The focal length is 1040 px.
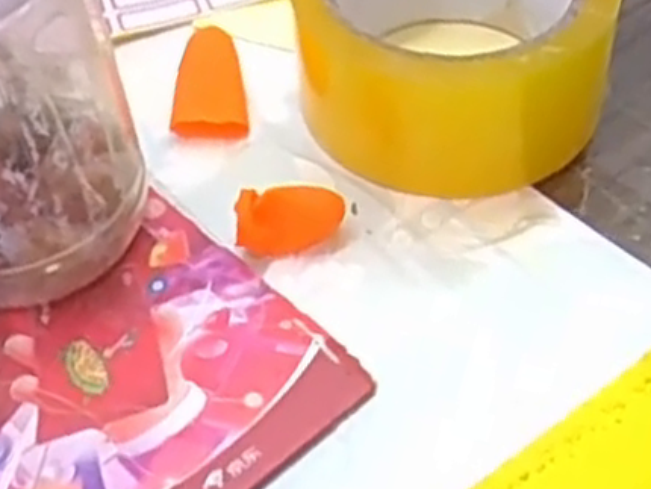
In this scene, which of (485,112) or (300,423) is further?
(485,112)

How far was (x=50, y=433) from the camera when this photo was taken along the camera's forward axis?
284 mm

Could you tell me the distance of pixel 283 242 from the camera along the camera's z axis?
313 millimetres

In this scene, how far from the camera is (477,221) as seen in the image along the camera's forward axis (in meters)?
0.324

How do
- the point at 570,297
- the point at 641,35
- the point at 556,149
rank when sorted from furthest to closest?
the point at 641,35, the point at 556,149, the point at 570,297

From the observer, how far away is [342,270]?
1.031 feet

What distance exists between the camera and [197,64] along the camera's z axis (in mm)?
362

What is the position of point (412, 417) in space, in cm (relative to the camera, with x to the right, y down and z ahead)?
(2.4, 4.7, 28.1)

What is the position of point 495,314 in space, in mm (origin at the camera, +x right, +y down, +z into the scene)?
(50, 20, 301)

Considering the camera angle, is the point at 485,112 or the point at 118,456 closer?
the point at 118,456

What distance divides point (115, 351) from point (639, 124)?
18.7cm

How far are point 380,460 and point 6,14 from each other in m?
0.143

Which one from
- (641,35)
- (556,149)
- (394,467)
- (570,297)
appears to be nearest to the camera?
(394,467)

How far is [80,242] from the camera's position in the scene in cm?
29.0

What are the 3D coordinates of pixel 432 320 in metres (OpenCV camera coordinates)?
(0.031, 0.022, 0.301)

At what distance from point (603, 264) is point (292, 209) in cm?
9.5

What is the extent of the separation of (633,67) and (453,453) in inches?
6.67

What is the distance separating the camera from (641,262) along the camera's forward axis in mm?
309

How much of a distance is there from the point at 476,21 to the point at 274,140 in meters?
0.091

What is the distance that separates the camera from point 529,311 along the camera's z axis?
0.301 m

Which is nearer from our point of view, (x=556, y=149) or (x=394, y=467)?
(x=394, y=467)

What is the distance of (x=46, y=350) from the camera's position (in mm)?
302

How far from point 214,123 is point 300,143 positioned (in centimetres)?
3.0
